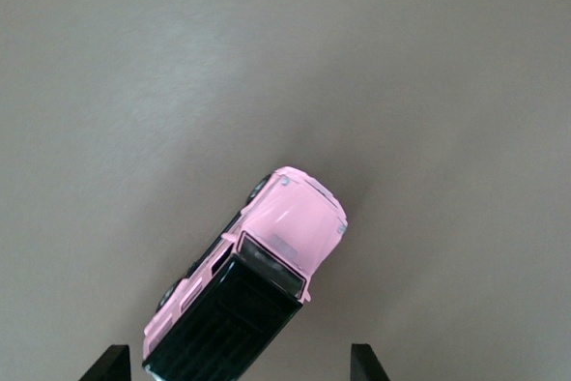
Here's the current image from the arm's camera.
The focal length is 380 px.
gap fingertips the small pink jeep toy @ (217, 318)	0.8in
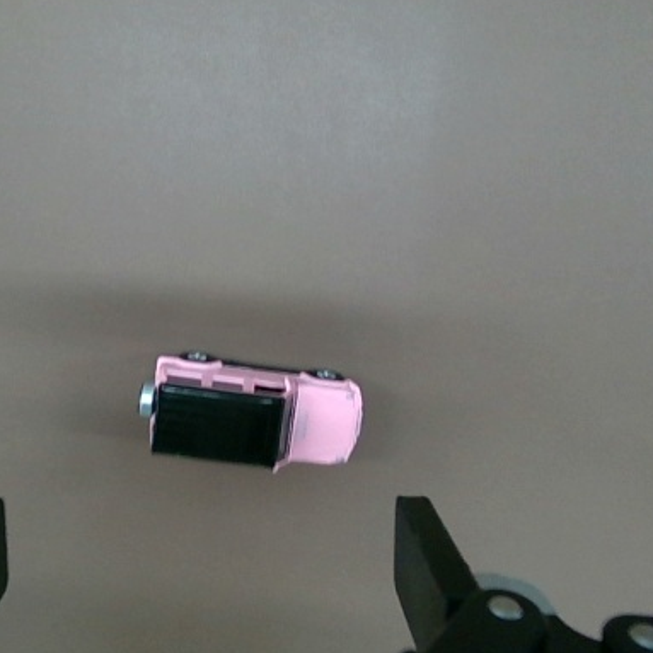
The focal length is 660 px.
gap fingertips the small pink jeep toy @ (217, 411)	8.0in
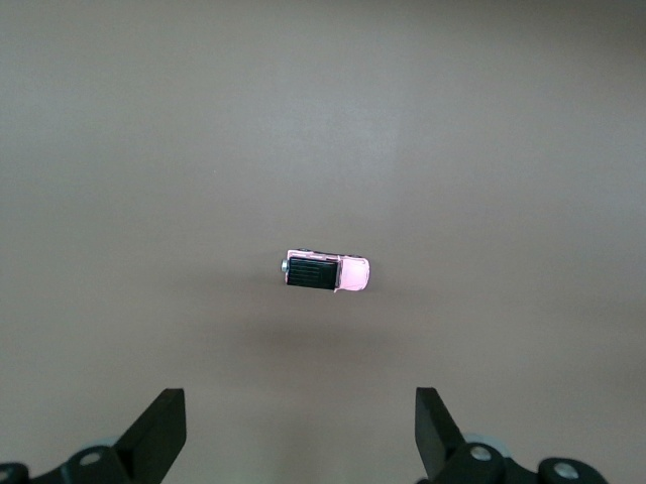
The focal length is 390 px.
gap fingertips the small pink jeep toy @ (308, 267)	16.0in
